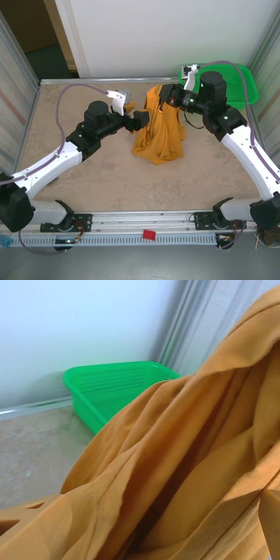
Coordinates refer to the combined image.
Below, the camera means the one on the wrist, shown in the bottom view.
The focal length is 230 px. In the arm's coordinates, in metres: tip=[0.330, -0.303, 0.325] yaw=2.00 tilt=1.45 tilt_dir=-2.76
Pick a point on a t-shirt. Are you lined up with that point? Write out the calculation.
T-shirt: pixel (210, 444)
Where the gripper would land if it went straight down: (132, 553)
Offset right in the picture ~ 0.015 m
Offset up in the picture ~ 0.022 m
Picture right, in the arm's axes = (cos(yaw), sin(yaw)) = (cos(2.00), sin(2.00)) = (-0.416, 0.909)
Picture up, in the arm's axes = (-sin(yaw), cos(yaw)) = (-0.909, -0.416)
Move = offset right * picture right + offset up * picture up = 0.015 * (-0.416, 0.909) + 0.022 * (-0.909, -0.416) = (-0.026, 0.004) m
New position = tip + move = (0.330, -0.303) + (-0.026, 0.004) = (0.304, -0.299) m
Length of the move = sqrt((-0.026)**2 + 0.004**2) = 0.026 m
Lined up (within 0.02 m)? 0.026 >= 0.02, so no
